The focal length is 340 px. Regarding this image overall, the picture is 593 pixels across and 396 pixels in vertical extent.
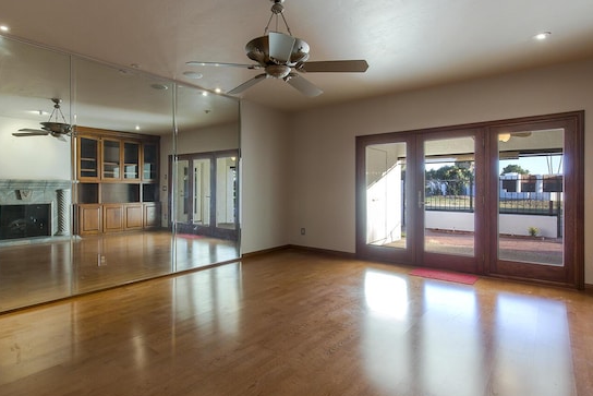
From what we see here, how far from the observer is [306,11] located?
3089 mm

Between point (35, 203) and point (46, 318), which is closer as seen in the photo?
point (46, 318)

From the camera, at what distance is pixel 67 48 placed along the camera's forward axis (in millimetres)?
3794

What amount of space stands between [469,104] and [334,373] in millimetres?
4399

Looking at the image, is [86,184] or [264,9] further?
[86,184]

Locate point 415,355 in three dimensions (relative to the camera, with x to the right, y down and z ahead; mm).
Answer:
(889, 1173, 2523)

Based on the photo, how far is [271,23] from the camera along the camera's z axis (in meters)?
3.31

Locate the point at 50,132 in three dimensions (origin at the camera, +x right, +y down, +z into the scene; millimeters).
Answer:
(-2855, -756, 3911)

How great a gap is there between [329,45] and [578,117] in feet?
10.6

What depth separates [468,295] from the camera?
4.05 metres

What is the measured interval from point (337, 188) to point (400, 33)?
129 inches

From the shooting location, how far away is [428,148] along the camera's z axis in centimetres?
548

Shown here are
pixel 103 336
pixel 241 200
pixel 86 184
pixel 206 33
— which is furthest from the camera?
pixel 241 200

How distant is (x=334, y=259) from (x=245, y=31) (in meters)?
4.06

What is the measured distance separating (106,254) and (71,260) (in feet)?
2.53

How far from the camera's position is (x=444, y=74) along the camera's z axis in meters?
4.75

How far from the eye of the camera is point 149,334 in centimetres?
285

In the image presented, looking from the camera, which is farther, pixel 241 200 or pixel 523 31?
pixel 241 200

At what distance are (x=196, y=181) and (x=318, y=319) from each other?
3466 mm

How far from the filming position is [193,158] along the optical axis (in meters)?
5.61

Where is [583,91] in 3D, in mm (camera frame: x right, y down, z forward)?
(3512, -1302, 4267)

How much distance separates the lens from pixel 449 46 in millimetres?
3844

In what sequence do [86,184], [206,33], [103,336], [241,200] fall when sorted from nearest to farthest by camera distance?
[103,336]
[206,33]
[86,184]
[241,200]
